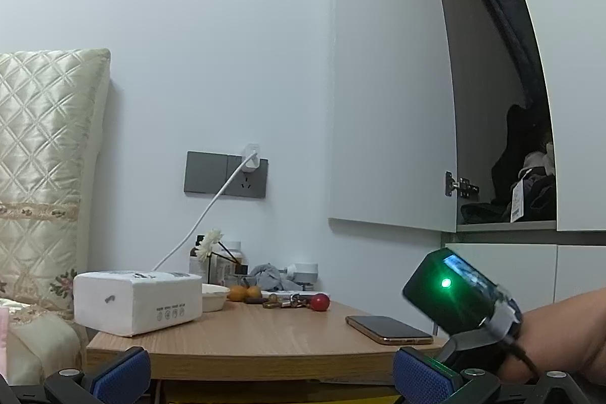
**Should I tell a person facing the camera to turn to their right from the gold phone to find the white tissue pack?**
yes

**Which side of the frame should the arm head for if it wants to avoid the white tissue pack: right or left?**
right

